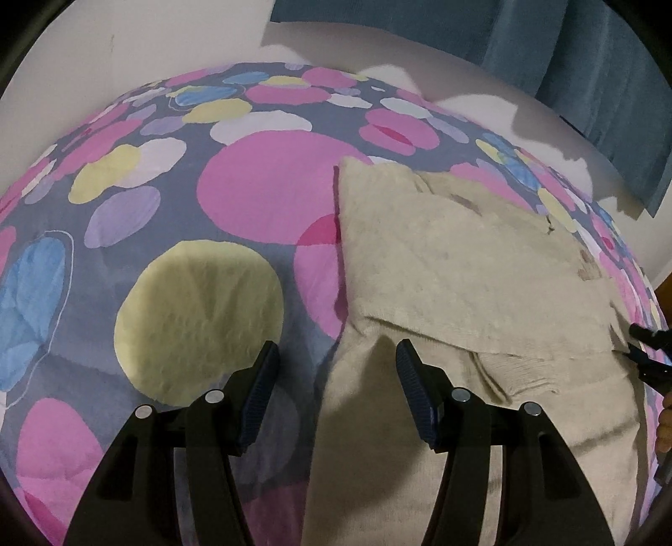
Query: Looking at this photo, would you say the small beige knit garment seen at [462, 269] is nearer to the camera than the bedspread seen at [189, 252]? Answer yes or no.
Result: No
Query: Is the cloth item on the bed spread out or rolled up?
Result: Spread out
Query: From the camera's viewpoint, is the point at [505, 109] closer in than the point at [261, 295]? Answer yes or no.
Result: No
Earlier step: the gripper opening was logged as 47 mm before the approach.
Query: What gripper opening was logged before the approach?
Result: 47 mm
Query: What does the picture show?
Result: Black robot grippers are near a beige garment lying on a grey bedspread with colourful spots, with a blue-grey curtain behind.
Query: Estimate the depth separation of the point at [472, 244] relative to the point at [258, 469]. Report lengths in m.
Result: 0.103 m
